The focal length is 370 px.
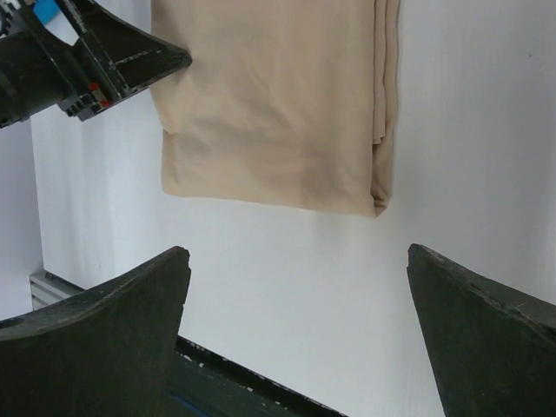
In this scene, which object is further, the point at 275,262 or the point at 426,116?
the point at 275,262

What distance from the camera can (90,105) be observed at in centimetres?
31.5

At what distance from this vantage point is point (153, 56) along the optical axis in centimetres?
32.7

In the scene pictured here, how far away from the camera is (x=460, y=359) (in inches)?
3.88

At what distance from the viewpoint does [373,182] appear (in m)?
0.255

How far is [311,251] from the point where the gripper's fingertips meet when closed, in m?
0.160

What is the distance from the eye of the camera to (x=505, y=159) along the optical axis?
0.684 feet

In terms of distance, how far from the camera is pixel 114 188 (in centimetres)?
51.6

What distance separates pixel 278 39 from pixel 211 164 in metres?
0.124

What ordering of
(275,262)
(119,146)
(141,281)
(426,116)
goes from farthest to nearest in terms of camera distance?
(119,146), (275,262), (426,116), (141,281)

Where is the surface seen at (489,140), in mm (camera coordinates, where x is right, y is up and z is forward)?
(125, 40, 212)

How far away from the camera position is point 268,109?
30.8 cm

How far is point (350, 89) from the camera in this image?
257mm

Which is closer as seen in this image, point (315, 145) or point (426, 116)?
point (426, 116)

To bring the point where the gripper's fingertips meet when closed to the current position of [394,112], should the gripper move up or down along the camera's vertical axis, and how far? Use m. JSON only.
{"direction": "up", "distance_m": 0.083}

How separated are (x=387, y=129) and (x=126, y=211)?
0.373 metres

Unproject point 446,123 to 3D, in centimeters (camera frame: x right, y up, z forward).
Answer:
(10.6, 5.3, 22.8)

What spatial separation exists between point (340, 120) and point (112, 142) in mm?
359

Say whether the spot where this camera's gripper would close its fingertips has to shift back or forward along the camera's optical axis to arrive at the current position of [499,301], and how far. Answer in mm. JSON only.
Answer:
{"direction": "back", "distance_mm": 65}

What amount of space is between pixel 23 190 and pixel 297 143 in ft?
2.261

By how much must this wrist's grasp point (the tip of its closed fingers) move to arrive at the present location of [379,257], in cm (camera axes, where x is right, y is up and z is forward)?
(6.6, -1.8, 11.9)

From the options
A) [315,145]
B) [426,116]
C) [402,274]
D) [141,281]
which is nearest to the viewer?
[141,281]

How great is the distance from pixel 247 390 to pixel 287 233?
6.97 inches

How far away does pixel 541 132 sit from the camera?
19.5 cm

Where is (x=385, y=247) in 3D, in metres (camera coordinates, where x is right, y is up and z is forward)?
(0.077, -0.028, 0.264)

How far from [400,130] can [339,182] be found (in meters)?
0.054
